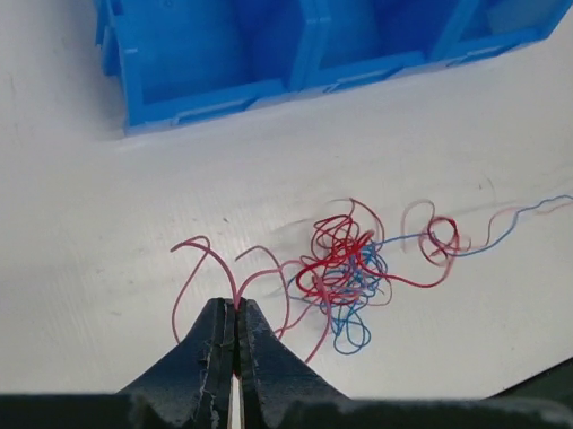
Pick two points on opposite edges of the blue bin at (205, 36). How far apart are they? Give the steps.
Physical size ≈ 16.7 cm
Edges: (102, 53), (318, 33)
Size in the image = √((318 - 102)² + (53 - 33)²) = 217 px
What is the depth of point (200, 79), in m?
0.464
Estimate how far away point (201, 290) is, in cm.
46.1
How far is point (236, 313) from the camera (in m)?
0.128
